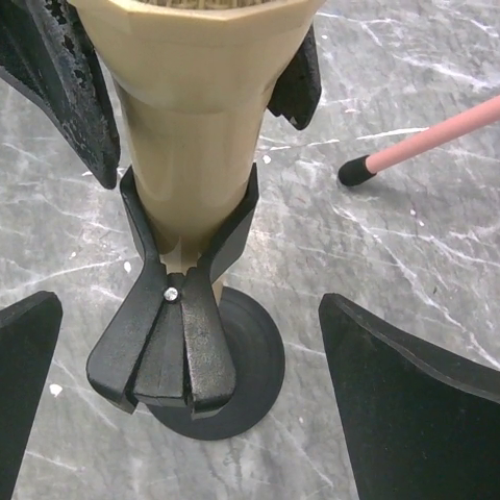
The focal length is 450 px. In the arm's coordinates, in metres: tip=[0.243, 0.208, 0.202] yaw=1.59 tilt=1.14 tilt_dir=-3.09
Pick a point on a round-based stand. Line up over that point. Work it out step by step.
Round-based stand: pixel (255, 344)
Where the gripper would land: (186, 304)
Error right in the picture ≈ 0.028 m
Error up in the picture ≈ -0.003 m
Picture right, in the arm's axes = (cos(yaw), sin(yaw)) = (cos(1.59), sin(1.59)) = (-0.019, 1.000)
Picture up, in the arm's axes = (-sin(yaw), cos(yaw)) = (-1.000, -0.019)
Move = error right · picture right + error up · picture up = 0.028 · (-0.019, 1.000) + (-0.003) · (-1.000, -0.019) = (0.002, 0.028) m
Goal = tip + move = (0.243, 0.208) + (0.002, 0.028) = (0.245, 0.236) m
Length of the move = √(0.002² + 0.028²) = 0.028 m
Already lined up (within 0.02 m)? 0.028 ≥ 0.02, so no
